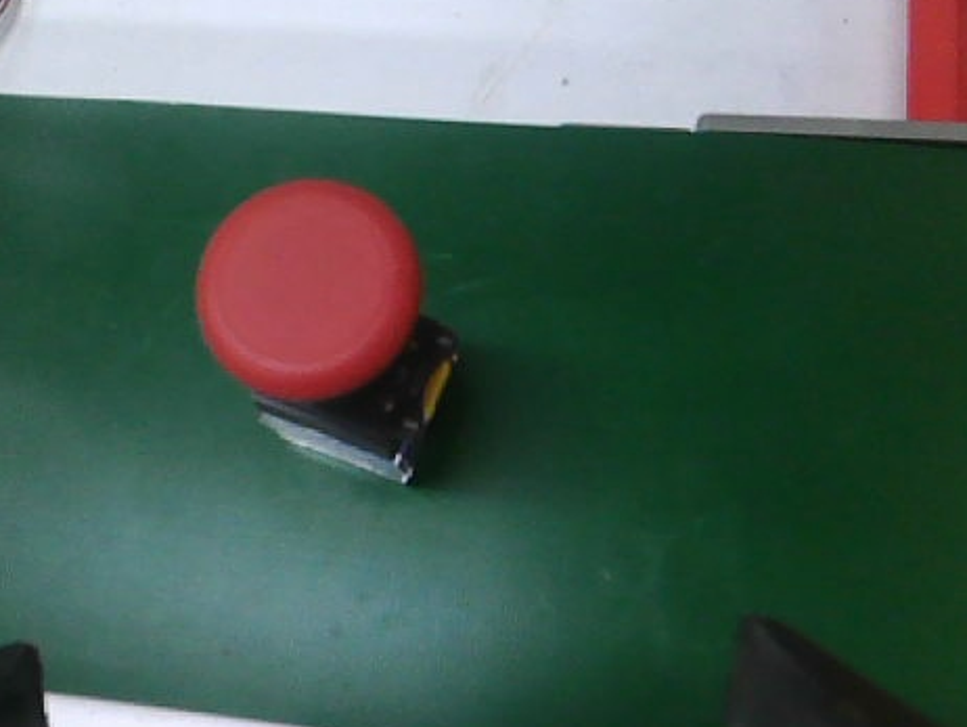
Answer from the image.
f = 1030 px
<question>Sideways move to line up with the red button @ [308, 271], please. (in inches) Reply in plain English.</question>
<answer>Measured sideways from the fingers, the position of the red button @ [308, 271] is 0.6 inches left.</answer>
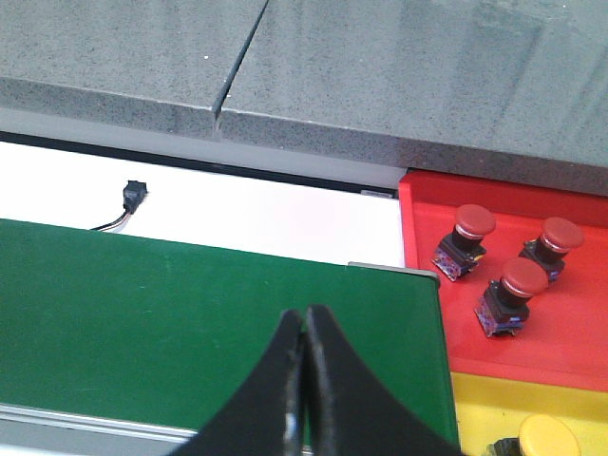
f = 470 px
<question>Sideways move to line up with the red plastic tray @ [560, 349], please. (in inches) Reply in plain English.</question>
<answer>Measured sideways from the fingers, the position of the red plastic tray @ [560, 349] is 9.2 inches right.</answer>
